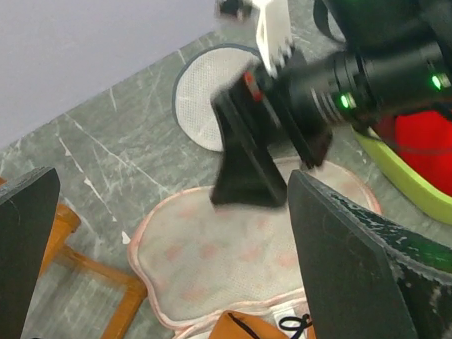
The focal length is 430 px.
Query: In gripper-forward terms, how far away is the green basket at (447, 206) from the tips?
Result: around 144 mm
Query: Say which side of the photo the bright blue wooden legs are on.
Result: Left, but they're orange-brown, not blue.
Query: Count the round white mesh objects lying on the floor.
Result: One.
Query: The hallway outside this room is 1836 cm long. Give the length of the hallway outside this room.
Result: The hallway outside this room is 1836 cm long.
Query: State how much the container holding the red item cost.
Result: I can't tell what the container cost from a photo.
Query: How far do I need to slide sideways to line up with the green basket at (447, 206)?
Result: 279 mm to the right
